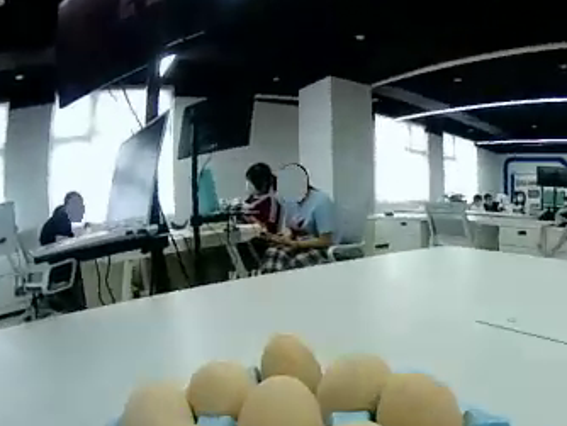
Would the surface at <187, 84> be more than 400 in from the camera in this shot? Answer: no
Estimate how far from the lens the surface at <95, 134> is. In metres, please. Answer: The surface at <95, 134> sits about 4.204 m away.
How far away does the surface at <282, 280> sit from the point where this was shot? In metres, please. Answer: It's about 0.665 m away.
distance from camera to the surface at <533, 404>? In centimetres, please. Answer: It's roughly 17.6 cm from the lens.
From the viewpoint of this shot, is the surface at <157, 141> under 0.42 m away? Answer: no
